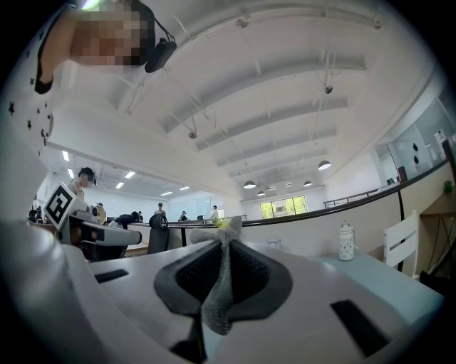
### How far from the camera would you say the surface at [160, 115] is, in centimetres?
214.8

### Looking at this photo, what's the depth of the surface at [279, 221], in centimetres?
61.0

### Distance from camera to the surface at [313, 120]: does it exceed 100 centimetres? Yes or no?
Yes

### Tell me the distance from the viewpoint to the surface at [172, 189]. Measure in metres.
5.820

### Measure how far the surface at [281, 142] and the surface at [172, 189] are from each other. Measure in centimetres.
605.8

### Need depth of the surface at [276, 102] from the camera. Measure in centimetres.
233.2

